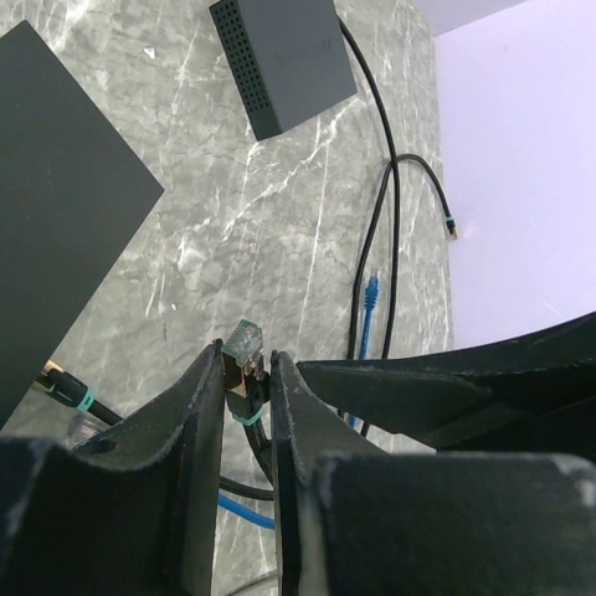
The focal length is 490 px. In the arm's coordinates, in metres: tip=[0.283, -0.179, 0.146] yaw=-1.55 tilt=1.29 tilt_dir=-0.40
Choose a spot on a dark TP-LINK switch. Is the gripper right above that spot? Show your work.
Dark TP-LINK switch: at (284, 44)
Going straight down, the gripper lands at: (49, 366)
Gap right in the picture: about 0.157 m
Gap up in the picture: about 0.259 m
Picture right, in the arm's axes = (cos(yaw), sin(yaw)) = (cos(-1.55), sin(-1.55)) = (0.021, -1.000)
Picture up, in the arm's axes = (-sin(yaw), cos(yaw)) = (1.000, 0.021)
Move = gap right * picture right + gap up * picture up = 0.157 * (0.021, -1.000) + 0.259 * (1.000, 0.021) = (0.262, -0.152) m
New position = tip + move = (0.283, -0.179) + (0.262, -0.152) = (0.545, -0.331) m
Distance to move = sqrt(0.262^2 + (-0.152)^2) = 0.303 m
Lined up (within 0.02 m)? 0.303 >= 0.02, so no
